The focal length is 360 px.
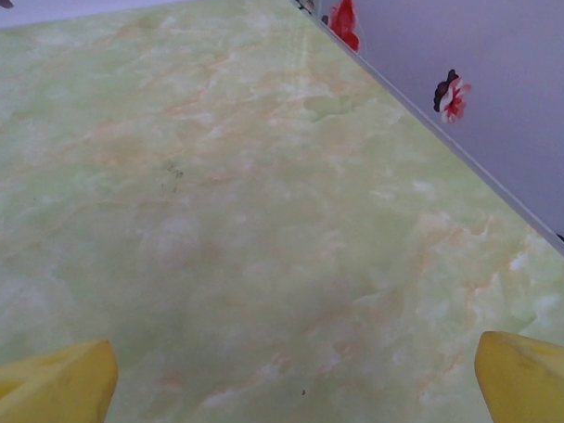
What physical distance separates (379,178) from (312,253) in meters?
0.08

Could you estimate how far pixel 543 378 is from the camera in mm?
69

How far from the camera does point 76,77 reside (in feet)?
0.94

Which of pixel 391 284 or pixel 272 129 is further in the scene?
pixel 272 129

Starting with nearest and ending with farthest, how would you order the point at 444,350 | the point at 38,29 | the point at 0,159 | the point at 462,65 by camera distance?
the point at 444,350
the point at 0,159
the point at 462,65
the point at 38,29

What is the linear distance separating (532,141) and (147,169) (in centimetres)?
27.7

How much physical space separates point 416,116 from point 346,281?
158mm

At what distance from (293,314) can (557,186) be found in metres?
0.22

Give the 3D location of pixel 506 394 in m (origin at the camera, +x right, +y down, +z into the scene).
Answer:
(0.051, 0.042, 0.081)

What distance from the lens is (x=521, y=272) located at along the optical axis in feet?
0.66

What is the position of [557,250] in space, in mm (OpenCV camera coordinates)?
(165, 24, 211)

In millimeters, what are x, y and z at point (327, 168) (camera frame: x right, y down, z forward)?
(31, -29, 241)

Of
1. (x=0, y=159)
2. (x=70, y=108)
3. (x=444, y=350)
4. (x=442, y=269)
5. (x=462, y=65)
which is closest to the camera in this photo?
(x=444, y=350)

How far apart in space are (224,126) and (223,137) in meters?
0.01

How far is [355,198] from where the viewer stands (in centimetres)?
22.6

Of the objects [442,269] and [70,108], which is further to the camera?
[70,108]

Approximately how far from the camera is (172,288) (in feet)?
0.60

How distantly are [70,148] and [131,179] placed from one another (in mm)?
52

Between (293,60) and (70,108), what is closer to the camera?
(70,108)

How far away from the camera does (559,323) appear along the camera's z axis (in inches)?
7.22

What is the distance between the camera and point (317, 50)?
32.9 centimetres

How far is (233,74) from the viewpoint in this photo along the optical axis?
0.30 meters

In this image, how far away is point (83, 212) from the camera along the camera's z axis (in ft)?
0.68
